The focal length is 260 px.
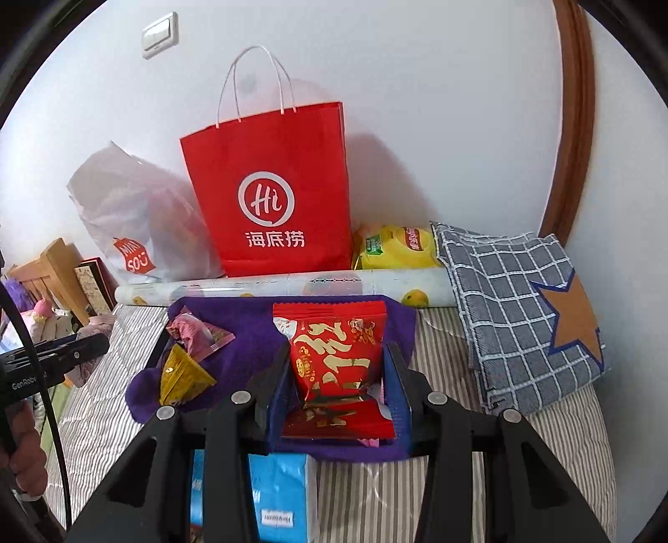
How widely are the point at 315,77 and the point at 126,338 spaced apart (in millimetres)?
566

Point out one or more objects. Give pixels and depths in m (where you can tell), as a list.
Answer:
- red snack packet (338,355): 0.098 m
- brown star (573,316)
- small gold pyramid-shaped packet (184,380): 0.253 m
- yellow crisp bag (397,246): 0.417 m
- crumpled pink wrapper (196,334): 0.300 m
- blue tissue pack (284,493): 0.153 m

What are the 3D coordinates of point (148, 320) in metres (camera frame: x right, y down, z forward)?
(-0.360, 0.069, 0.382)

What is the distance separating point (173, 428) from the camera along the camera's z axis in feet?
0.176

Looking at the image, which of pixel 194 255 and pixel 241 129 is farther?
pixel 194 255

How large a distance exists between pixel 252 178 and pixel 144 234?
21.3cm

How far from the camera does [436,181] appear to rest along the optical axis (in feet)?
1.404

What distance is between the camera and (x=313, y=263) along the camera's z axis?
39.8 centimetres

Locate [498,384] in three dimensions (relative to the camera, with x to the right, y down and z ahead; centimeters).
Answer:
(17.9, 11.2, 23.4)

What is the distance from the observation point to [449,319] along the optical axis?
355 millimetres

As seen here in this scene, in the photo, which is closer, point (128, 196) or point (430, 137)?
point (128, 196)

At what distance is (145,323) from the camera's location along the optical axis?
1.234ft

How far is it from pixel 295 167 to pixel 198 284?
0.243 meters

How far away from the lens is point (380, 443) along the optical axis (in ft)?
0.669

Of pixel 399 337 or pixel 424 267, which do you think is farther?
pixel 424 267

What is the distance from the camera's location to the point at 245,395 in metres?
0.073

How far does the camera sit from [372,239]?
42.3cm

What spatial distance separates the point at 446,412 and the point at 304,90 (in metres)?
0.452
